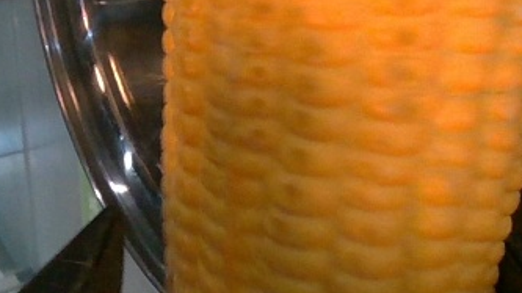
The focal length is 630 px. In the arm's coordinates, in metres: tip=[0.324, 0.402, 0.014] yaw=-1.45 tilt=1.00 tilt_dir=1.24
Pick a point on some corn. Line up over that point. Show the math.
Corn: at (355, 101)
Going straight down, the gripper lands at: (292, 231)
Offset right in the picture ≈ 0.024 m
Offset up in the picture ≈ 0.026 m
Picture right, in the arm's axes = (cos(yaw), sin(yaw)) = (cos(-1.45), sin(-1.45)) = (0.121, -0.993)
Picture up, in the arm's axes = (-sin(yaw), cos(yaw)) = (0.993, 0.121)
Move = offset right · picture right + offset up · picture up = 0.024 · (0.121, -0.993) + 0.026 · (0.993, 0.121) = (0.029, -0.021) m
New position = tip + move = (0.324, 0.402) + (0.029, -0.021) = (0.353, 0.381) m
Length of the move = √(0.029² + (-0.021)²) = 0.036 m
Already lined up (within 0.02 m)? 0.036 ≥ 0.02, so no
